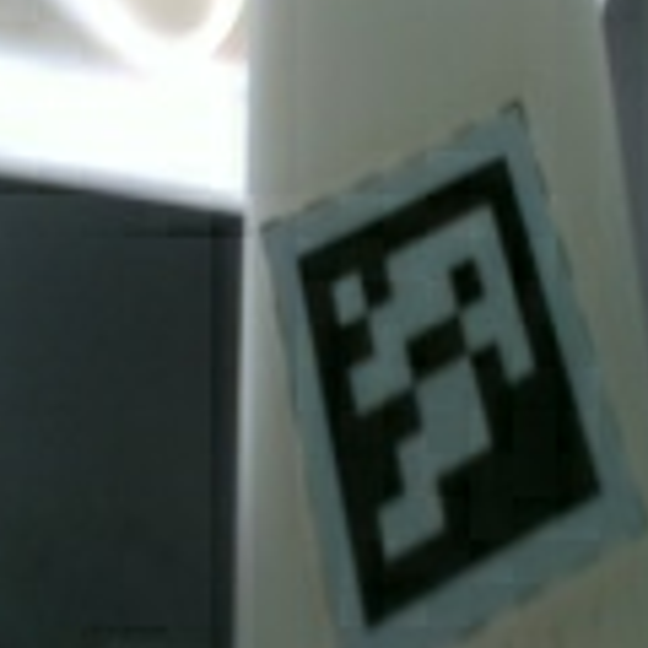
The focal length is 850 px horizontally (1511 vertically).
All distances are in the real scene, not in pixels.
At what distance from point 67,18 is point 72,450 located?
135mm

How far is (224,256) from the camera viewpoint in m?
0.262

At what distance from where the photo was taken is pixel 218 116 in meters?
0.195

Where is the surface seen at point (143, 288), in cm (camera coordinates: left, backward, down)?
(5.5, -26.8, -0.6)

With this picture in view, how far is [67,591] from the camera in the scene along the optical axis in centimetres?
34.9

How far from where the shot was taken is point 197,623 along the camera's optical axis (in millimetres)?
364

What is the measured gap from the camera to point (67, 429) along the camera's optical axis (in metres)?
0.300

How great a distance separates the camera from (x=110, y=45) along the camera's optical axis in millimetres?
180

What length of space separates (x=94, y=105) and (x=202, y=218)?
64 mm

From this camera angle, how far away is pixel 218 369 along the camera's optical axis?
287mm

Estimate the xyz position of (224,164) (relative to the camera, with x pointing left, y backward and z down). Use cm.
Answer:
(2.3, -20.1, -2.1)

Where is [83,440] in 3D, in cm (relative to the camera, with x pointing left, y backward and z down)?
(8.2, -30.3, 2.2)

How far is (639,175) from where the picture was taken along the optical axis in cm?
24.9

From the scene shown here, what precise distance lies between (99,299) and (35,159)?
7.3 centimetres

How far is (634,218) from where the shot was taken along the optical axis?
10.15 inches
